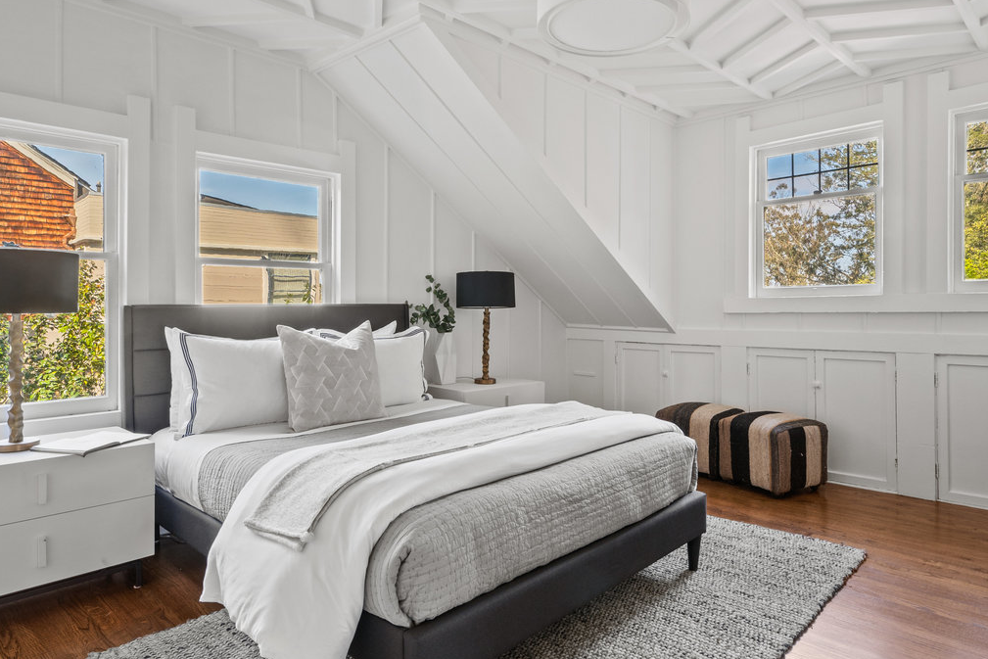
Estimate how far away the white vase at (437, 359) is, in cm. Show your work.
Edges: (434, 328), (434, 384)
Actual size ≈ 37.7 cm
Apparent size = 384 - 328 = 56 px
Focal length ≈ 670 px
Depth = focal length × actual size / apparent size = 670 × 37.7 / 56 = 451.1 cm
